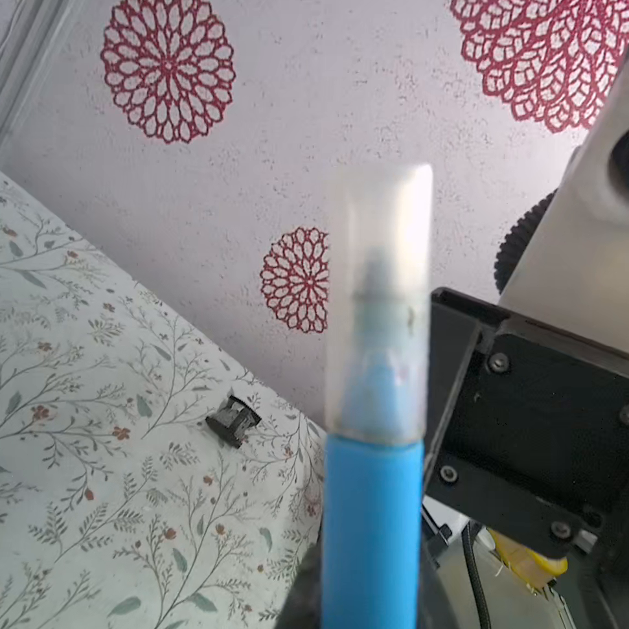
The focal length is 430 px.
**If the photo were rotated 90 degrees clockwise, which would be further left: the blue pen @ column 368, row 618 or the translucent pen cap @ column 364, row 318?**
The blue pen

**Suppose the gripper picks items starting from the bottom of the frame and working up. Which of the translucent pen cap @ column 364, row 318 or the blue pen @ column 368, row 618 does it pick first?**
The blue pen

